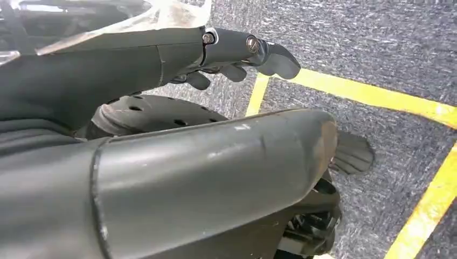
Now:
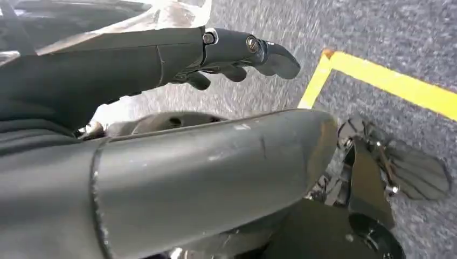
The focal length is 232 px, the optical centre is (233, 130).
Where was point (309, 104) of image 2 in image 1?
[255, 110]
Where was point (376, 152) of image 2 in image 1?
hidden
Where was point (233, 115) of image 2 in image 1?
hidden
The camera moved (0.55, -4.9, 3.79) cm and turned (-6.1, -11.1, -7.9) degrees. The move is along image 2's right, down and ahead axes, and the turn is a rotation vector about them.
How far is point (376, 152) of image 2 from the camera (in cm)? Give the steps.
Match in image 1: hidden, so can't triangulate
Depth by eye ≈ 48.3 cm
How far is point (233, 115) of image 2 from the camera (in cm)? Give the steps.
Match in image 1: hidden, so can't triangulate
Depth by eye ≈ 100.0 cm
